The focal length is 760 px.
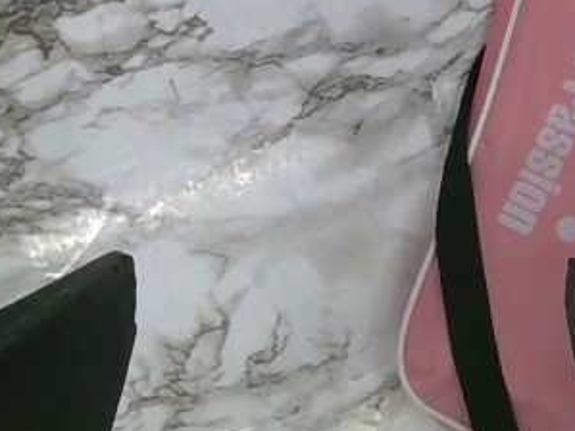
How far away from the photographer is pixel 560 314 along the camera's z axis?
12.00 inches

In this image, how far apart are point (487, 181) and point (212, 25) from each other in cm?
14.2

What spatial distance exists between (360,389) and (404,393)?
0.020 metres

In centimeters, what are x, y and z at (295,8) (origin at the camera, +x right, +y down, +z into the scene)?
(0.4, -9.4, 34.1)

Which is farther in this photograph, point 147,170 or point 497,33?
point 147,170

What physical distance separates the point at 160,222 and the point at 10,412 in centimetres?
24.7

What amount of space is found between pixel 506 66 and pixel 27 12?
0.707ft

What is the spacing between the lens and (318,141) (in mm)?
343

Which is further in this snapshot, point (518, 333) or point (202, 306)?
point (202, 306)

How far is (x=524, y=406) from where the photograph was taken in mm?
309

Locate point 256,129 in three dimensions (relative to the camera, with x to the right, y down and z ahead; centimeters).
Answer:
(-1.3, -3.9, 34.5)

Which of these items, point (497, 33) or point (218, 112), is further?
point (218, 112)

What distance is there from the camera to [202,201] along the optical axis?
0.348m

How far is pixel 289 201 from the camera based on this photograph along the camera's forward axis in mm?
345

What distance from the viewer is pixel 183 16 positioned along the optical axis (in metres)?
0.346

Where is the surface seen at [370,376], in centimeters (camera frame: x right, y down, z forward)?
(3.8, 7.3, 34.5)

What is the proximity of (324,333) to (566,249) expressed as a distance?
4.50 inches

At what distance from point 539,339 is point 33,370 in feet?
0.793

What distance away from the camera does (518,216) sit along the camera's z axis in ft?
0.999

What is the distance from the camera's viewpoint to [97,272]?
13.7 cm

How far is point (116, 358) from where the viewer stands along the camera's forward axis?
0.146 meters
